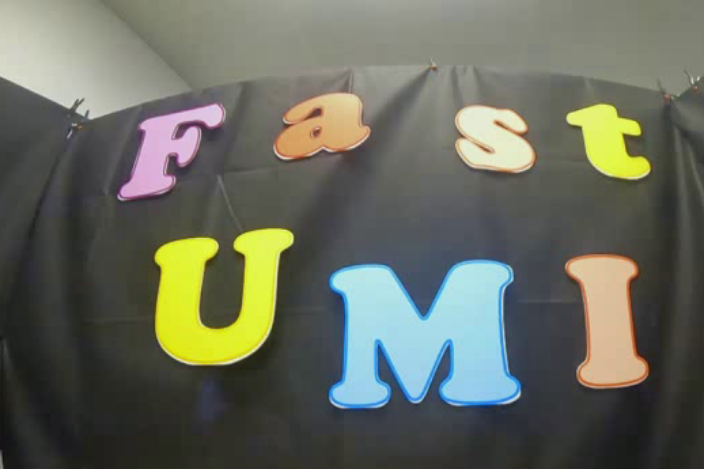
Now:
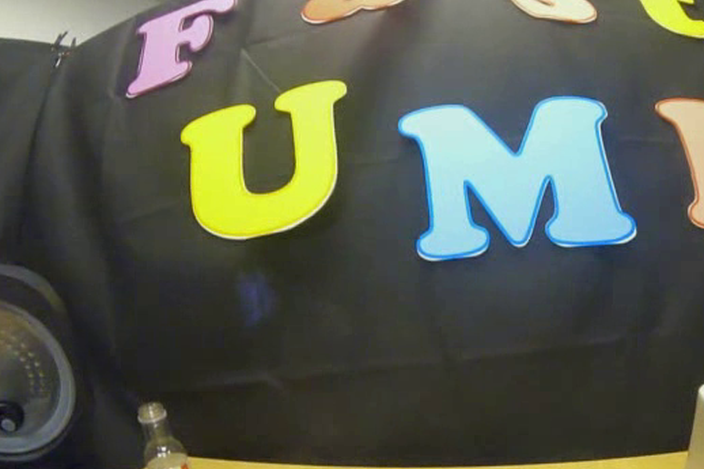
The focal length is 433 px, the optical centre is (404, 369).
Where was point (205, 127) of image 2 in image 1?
[176, 252]
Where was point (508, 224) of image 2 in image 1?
[408, 382]
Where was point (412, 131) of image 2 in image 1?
[340, 287]
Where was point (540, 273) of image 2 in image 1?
[431, 425]
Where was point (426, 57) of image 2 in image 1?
[367, 209]
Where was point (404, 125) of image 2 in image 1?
[335, 281]
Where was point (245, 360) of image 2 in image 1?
[181, 463]
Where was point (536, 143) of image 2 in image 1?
[443, 307]
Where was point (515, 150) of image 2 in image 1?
[424, 313]
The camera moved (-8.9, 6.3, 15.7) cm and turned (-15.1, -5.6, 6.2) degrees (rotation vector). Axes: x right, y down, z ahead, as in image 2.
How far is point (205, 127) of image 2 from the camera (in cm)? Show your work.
In image 1: (176, 252)
Lens distortion: too large to triangulate
Depth by eye ≈ 64.3 cm
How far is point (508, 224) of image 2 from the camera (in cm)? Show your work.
In image 1: (408, 382)
Lens distortion: too large to triangulate
Depth by eye ≈ 64.7 cm
